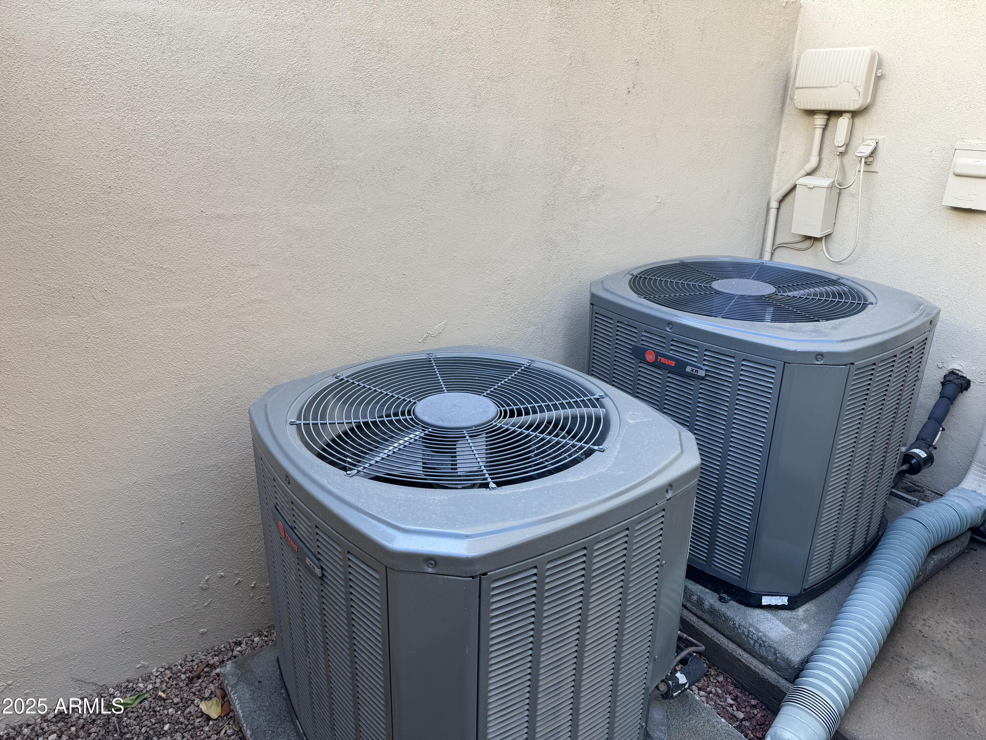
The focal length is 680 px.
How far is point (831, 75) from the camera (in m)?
2.294
